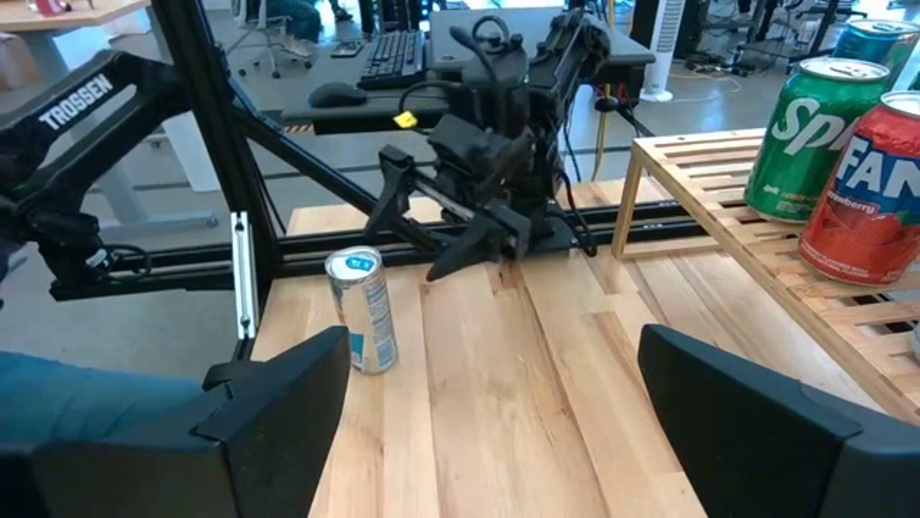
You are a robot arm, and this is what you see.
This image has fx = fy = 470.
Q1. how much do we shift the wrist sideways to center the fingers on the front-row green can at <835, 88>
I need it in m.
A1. right by 0.261

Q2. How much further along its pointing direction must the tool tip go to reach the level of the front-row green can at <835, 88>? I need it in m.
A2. 0.256

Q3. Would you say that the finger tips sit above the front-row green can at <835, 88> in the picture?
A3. no

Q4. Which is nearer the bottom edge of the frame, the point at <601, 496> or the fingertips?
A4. the point at <601, 496>

